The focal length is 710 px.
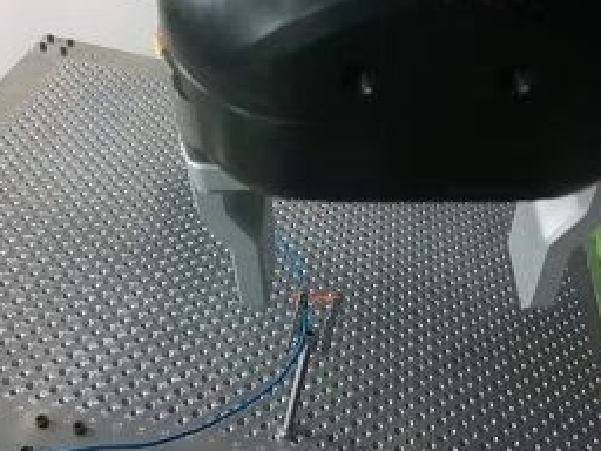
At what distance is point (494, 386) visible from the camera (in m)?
0.692

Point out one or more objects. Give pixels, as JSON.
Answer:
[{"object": "clip post", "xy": [311, 330]}]

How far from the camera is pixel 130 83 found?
1052 mm

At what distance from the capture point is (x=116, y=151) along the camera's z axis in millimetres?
909

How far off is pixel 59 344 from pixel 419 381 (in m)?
0.336

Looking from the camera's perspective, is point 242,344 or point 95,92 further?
point 95,92

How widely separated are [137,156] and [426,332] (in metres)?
0.423

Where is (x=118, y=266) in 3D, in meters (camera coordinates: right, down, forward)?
(-0.187, 0.043, 0.746)

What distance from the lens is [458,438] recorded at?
636 mm

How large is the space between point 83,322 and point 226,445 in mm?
188

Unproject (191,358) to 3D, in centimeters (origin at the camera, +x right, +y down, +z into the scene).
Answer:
(-10.1, 12.3, 66.3)

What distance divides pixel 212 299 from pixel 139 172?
231 millimetres

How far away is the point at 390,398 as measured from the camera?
2.167 ft

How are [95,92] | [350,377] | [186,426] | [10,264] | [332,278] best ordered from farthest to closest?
[95,92], [332,278], [10,264], [350,377], [186,426]

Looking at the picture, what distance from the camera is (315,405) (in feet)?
2.104

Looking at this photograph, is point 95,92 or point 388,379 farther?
point 95,92

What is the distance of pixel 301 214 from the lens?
34.07 inches

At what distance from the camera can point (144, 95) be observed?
3.376 ft
